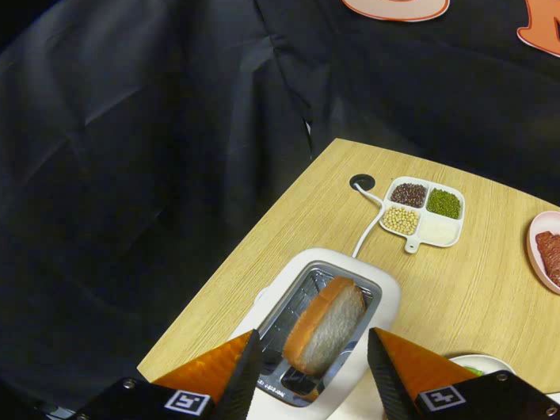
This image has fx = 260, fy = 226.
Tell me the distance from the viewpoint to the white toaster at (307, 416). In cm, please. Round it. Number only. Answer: 15
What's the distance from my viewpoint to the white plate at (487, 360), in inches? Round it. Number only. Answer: 8
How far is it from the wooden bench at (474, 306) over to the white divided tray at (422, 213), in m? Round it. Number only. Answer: 0.22
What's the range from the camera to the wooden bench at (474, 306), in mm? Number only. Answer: 294
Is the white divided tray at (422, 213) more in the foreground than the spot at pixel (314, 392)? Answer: no
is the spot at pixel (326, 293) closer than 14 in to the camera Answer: yes
